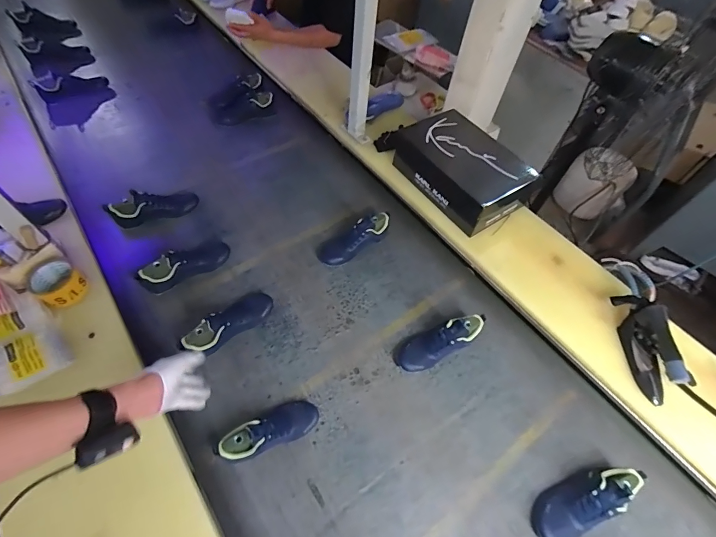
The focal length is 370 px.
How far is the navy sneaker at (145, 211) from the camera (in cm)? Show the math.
Opposite edges: (108, 215), (196, 194)
True size parallel to the image plane: about 24.2 cm
Size in pixels = sqrt((196 - 108)^2 + (215 - 194)^2) = 90 px
Distance = focal length * true size / size in pixels = 370 * 24.2 / 90 = 99.5 cm
